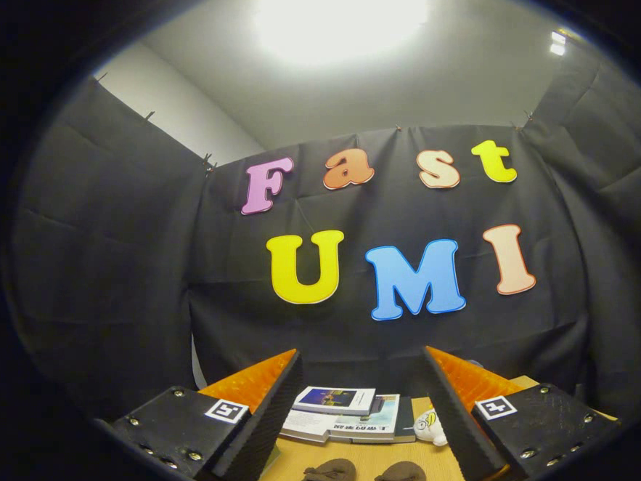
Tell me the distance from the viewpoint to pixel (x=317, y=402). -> ~0.525 m.
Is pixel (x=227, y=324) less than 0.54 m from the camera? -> No.
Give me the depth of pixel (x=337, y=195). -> ~1.051 m.
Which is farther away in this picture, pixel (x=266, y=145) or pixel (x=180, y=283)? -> Pixel (x=266, y=145).
